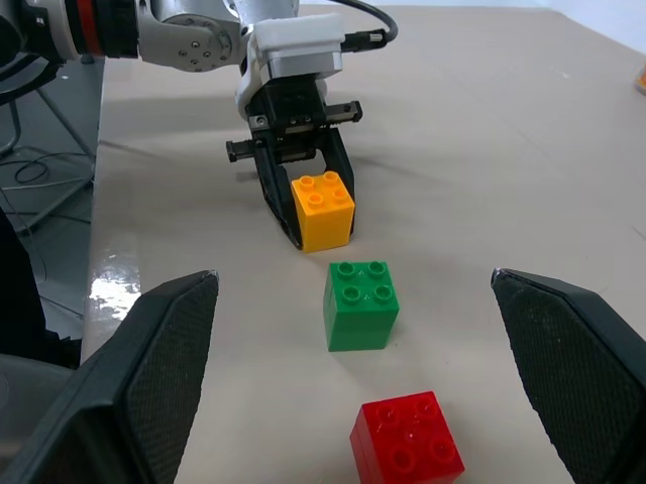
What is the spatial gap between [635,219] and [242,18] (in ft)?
1.115

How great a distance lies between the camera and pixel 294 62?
0.727 feet

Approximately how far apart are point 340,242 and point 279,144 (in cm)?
7.9

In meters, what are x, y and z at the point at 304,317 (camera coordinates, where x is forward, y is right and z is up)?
(0.228, -0.008, -0.044)

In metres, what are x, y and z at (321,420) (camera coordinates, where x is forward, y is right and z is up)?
(0.189, 0.001, -0.086)

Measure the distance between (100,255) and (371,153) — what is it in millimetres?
223

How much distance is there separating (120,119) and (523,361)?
1.226ft

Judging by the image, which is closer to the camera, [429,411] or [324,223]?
[429,411]

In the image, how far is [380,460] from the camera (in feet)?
0.482

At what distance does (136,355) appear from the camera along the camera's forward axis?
6.2cm

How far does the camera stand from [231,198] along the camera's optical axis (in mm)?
294

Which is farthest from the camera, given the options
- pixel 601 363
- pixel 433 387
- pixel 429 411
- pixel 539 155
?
pixel 539 155

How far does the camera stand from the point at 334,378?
0.205 m

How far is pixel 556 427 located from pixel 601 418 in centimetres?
1.3

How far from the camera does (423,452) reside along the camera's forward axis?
15.0 centimetres

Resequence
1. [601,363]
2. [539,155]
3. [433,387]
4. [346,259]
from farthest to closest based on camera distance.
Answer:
[539,155] > [346,259] > [433,387] > [601,363]

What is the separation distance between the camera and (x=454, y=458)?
15.0 cm

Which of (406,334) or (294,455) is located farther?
(406,334)

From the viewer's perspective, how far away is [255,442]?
7.02 inches

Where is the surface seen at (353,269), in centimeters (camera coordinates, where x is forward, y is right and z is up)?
(20.1, 1.8, -1.4)

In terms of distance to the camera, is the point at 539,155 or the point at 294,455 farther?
the point at 539,155

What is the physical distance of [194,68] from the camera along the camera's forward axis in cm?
29.2

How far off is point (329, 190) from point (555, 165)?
0.245m
